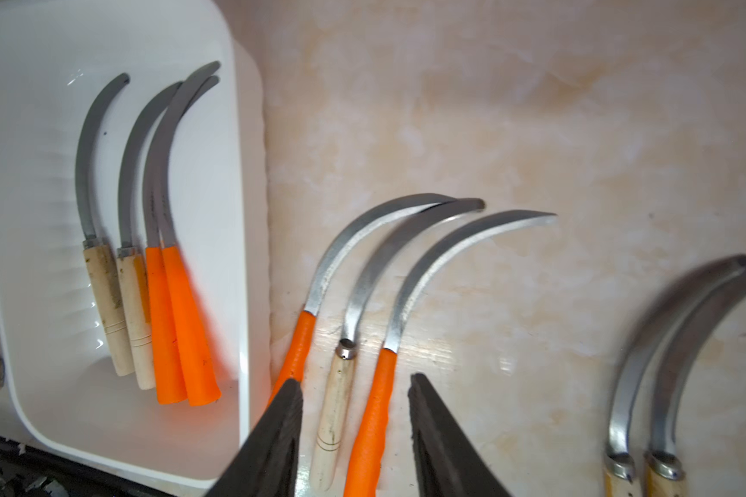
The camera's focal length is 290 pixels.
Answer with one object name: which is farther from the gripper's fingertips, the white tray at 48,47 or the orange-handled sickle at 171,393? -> the white tray
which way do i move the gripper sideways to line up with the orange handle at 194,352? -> left
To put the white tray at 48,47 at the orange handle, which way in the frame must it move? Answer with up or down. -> down
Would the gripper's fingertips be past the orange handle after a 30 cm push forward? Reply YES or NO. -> YES
